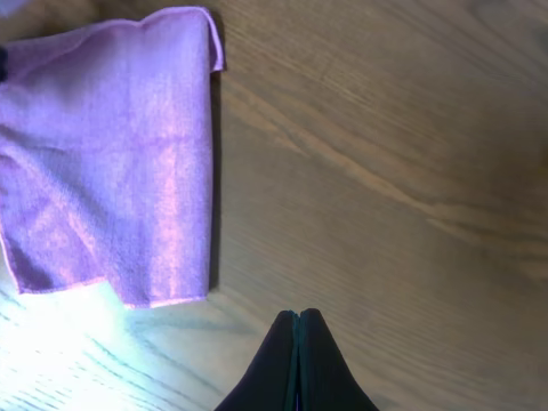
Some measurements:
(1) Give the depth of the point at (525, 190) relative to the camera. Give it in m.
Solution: approximately 0.389 m
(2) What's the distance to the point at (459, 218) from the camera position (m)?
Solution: approximately 0.382 m
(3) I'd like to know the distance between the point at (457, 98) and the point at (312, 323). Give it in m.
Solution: approximately 0.398 m
